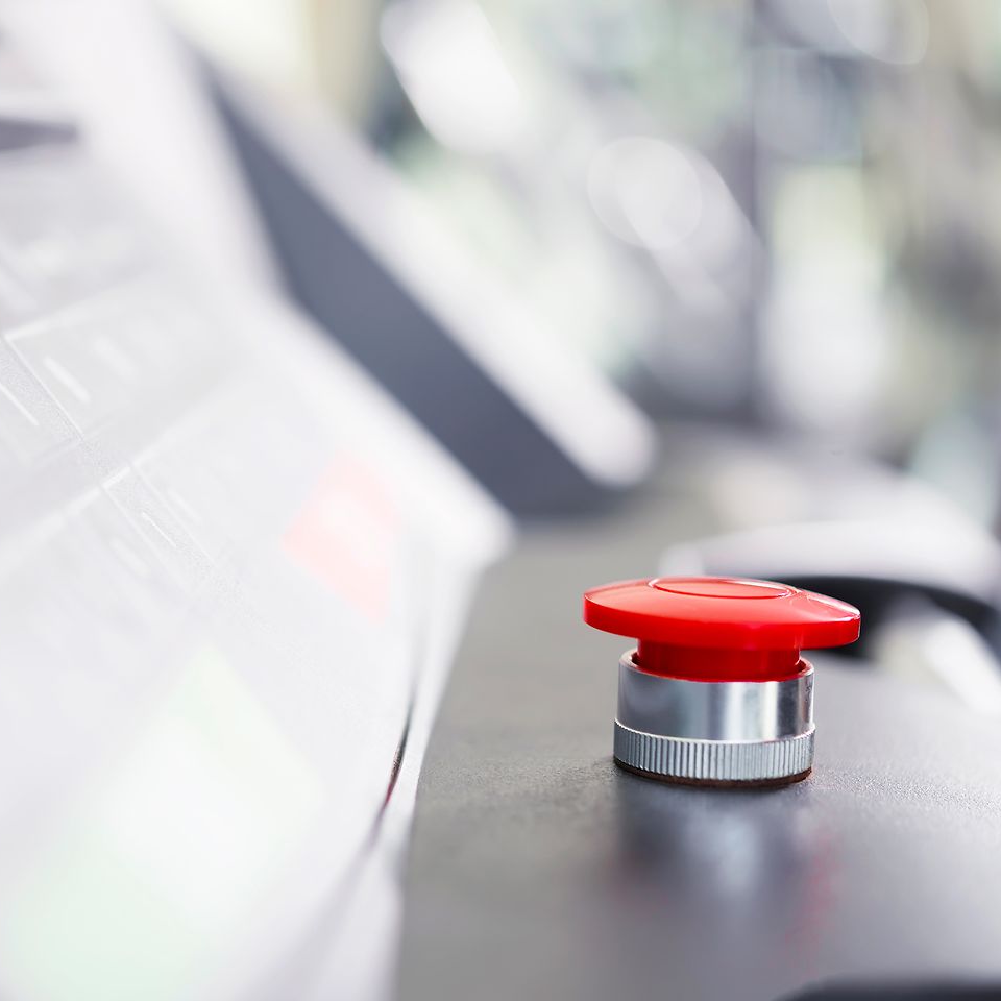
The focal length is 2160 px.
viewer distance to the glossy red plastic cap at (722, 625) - 309 mm
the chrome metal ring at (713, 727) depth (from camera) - 312 mm
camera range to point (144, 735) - 271 mm
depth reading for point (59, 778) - 253 mm
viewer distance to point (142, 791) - 262 mm
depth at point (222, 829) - 267 mm
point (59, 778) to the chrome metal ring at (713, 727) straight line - 104 mm
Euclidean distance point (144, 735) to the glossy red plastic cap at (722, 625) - 88 mm
